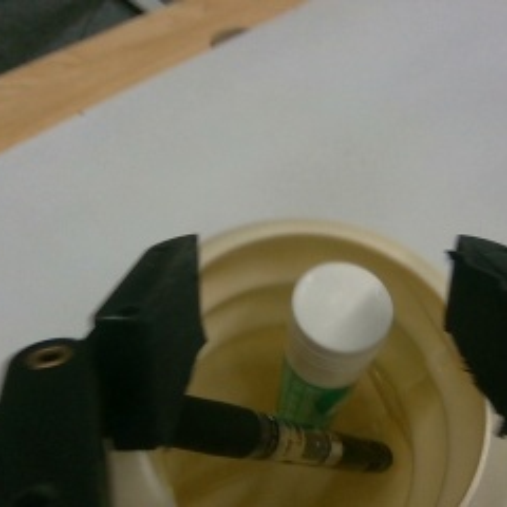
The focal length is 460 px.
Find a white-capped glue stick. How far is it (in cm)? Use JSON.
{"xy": [341, 322], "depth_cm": 11.1}
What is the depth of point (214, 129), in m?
0.29
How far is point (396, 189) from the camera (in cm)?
27.2
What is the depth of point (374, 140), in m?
0.29
